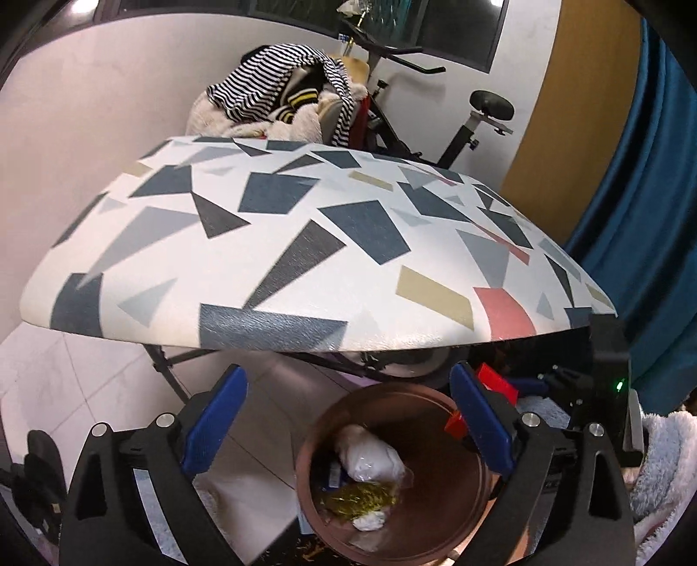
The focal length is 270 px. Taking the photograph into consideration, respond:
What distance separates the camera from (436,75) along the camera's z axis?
1.032m

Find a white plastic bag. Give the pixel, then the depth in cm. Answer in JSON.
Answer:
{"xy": [370, 457], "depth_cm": 31.6}

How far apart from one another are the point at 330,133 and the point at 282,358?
0.701 m

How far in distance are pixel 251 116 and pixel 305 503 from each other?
105.6cm

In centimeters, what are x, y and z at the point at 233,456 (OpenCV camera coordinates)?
(-26.3, 38.8, 49.7)

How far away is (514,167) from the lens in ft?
2.166

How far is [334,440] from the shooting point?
0.371 metres

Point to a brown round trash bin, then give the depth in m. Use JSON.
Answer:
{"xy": [436, 409], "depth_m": 0.351}

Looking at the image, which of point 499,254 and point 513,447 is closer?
point 513,447

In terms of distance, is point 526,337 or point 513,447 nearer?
point 513,447

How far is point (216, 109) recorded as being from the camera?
0.730 meters

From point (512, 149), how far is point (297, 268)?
135.1 centimetres

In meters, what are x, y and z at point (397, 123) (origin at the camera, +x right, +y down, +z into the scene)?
(0.290, -0.949, 1.302)

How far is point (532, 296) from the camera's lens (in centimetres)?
30.3

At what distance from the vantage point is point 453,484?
1.044 feet

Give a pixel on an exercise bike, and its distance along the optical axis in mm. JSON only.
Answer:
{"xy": [492, 105], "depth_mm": 765}

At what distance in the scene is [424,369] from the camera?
534 mm

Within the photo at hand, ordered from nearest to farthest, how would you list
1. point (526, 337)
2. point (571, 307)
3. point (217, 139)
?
point (526, 337), point (571, 307), point (217, 139)

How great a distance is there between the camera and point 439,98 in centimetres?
110.0

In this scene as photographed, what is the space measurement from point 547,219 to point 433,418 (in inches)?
28.95
